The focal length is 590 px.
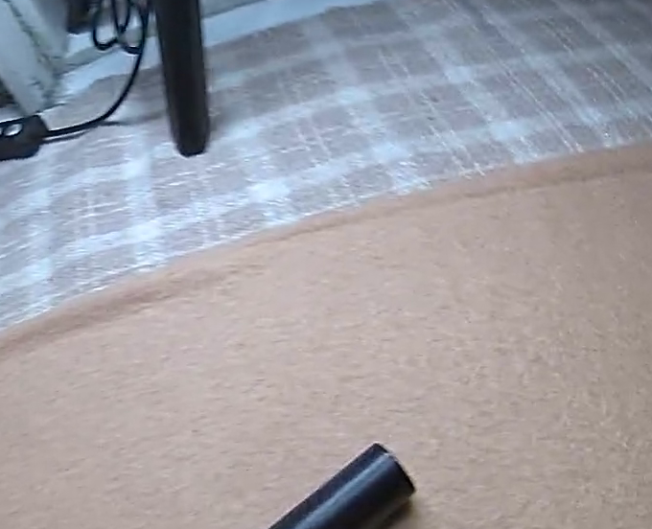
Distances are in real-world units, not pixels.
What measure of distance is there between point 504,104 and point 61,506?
0.224m

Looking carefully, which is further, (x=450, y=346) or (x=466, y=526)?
(x=450, y=346)

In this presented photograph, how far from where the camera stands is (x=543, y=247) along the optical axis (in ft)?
0.618

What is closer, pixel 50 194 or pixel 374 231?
pixel 374 231

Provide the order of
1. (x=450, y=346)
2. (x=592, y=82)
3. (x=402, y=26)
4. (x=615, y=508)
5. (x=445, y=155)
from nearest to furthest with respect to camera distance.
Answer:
(x=615, y=508) < (x=450, y=346) < (x=445, y=155) < (x=592, y=82) < (x=402, y=26)

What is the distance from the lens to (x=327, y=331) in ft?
0.589

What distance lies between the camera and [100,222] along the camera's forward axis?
0.745 ft

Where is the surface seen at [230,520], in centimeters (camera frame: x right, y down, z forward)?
(-2.5, 6.9, 14.8)

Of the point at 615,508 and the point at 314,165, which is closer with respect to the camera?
the point at 615,508

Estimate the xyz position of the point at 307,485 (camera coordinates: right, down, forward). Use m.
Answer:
(-0.004, 0.059, 0.151)

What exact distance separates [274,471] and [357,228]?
87 mm

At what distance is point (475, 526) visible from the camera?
0.139 metres

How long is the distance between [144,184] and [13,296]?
0.070 meters

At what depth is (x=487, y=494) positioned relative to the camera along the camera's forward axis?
14.3 cm

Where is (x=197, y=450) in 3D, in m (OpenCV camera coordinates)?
(-0.037, 0.053, 0.161)

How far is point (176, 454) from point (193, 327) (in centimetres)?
4.4

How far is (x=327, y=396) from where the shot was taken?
0.167m

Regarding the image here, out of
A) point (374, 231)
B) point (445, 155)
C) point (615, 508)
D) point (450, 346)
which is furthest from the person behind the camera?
point (445, 155)

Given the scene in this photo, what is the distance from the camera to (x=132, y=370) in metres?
0.181

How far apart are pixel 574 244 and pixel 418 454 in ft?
0.296

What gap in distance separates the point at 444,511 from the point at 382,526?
1.7 cm

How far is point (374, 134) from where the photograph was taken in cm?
23.3

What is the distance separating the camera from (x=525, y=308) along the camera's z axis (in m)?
0.176
